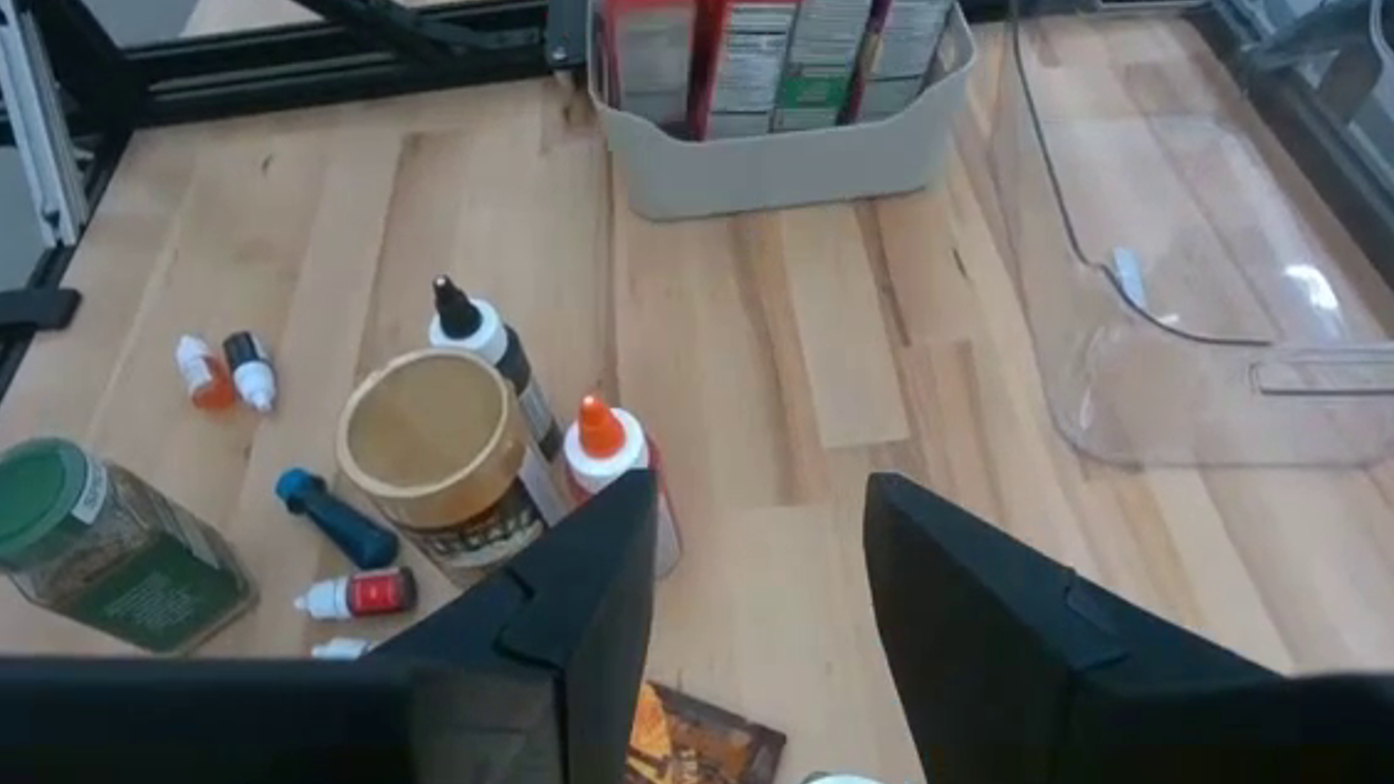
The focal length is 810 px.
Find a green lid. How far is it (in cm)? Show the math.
Location: (23, 493)
Endpoints: (4, 570), (26, 443)
Span in the image = sqrt((26 - 4)^2 + (570 - 443)^2) = 129 px
Physical span: about 4.3 cm
Depth = focal length * physical span / span in the image = 810 * 4.3 / 129 = 27.0 cm
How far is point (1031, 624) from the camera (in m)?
0.064
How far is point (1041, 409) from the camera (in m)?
0.374
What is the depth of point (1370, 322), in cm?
38.6
